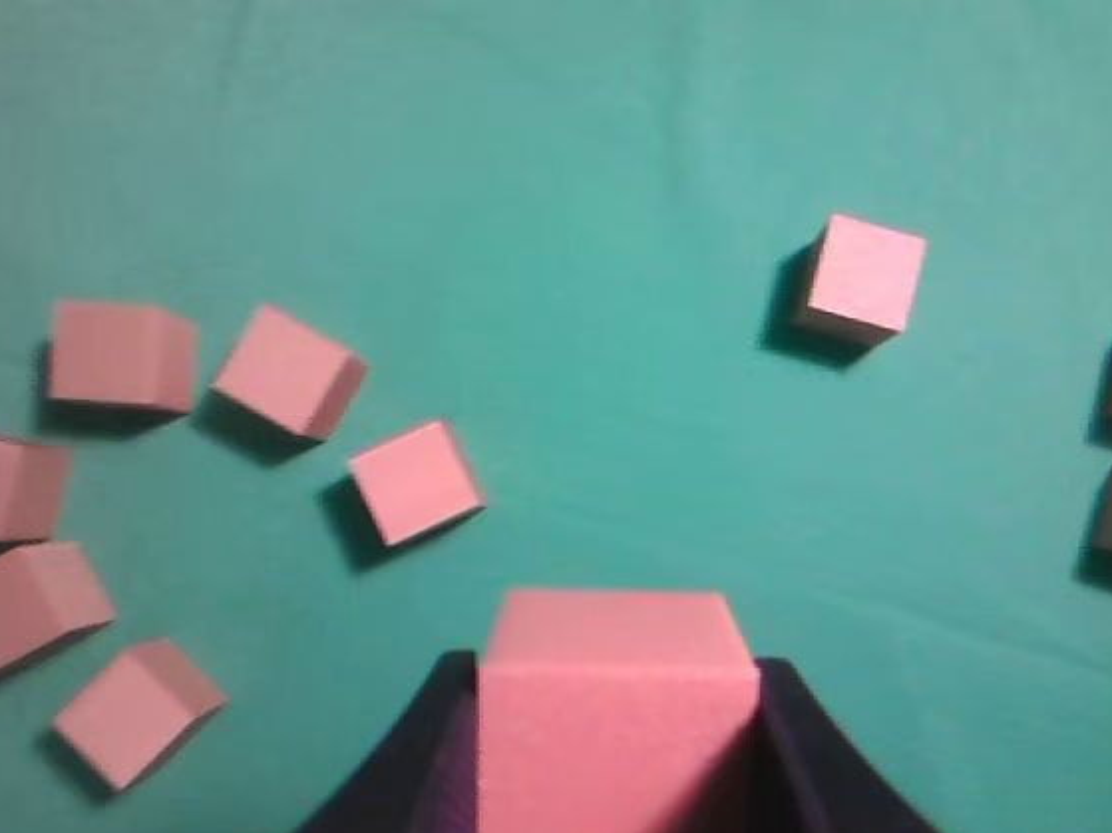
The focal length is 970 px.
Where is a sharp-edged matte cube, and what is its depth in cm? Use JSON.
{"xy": [42, 595], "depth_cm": 29.1}
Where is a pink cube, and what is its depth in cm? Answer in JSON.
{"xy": [144, 706], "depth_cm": 29.0}
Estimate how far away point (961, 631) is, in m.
0.326
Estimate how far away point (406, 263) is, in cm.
32.7
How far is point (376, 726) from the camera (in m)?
0.320
